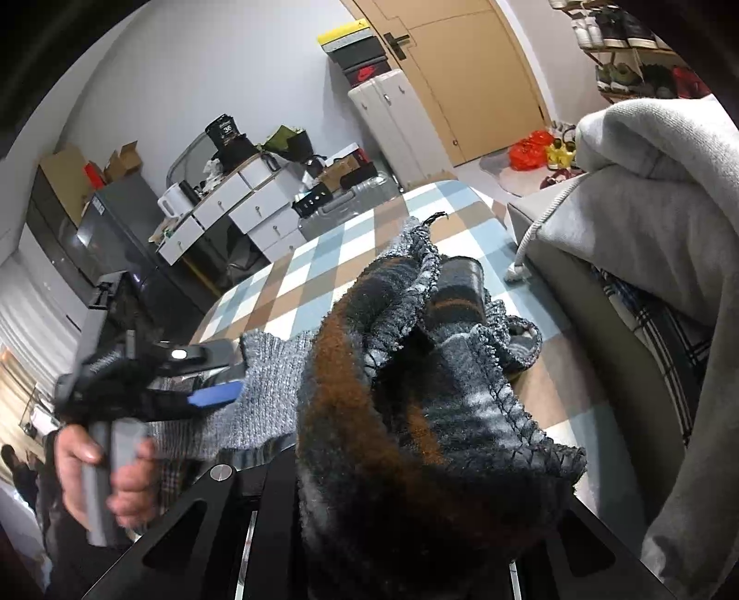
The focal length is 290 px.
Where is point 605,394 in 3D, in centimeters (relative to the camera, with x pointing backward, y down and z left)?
(-13.4, 4.7, -14.3)

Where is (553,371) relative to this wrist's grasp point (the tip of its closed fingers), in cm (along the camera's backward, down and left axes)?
(-3.6, -0.1, -11.7)

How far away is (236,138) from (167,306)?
1283mm

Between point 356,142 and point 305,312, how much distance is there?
1.537 metres

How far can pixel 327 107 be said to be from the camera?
1315 millimetres

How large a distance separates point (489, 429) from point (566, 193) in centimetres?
16.7

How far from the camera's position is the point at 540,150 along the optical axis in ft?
3.638

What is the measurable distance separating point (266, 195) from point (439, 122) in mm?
1134

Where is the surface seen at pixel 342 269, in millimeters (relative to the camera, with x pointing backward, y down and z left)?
(-407, -73, 53)

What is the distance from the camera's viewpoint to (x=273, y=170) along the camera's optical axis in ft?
4.190

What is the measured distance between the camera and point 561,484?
0.062 m

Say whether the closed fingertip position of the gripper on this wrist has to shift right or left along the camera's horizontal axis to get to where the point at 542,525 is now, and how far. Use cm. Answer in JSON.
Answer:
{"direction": "right", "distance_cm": 4.0}

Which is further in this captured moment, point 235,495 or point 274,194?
point 274,194

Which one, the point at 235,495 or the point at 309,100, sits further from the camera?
the point at 309,100

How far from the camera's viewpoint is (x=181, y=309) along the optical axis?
1674 mm

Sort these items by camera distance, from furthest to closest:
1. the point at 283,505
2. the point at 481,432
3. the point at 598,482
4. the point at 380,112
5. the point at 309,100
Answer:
the point at 309,100
the point at 380,112
the point at 598,482
the point at 481,432
the point at 283,505

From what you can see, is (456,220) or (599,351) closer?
(599,351)

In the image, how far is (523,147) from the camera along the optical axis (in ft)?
3.871

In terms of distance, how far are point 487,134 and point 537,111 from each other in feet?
1.460

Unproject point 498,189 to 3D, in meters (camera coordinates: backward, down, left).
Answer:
(-1.185, -0.627, -0.576)

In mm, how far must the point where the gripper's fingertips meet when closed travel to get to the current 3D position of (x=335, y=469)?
67

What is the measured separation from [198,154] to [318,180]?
1002 millimetres

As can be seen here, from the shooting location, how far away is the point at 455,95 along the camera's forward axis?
130.3 centimetres

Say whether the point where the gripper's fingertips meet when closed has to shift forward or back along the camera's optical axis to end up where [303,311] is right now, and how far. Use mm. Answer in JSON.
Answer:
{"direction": "forward", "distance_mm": 249}

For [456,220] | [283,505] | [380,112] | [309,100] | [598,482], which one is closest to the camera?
[283,505]

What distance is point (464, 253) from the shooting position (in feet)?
0.974

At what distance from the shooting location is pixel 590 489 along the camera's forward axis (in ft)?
0.343
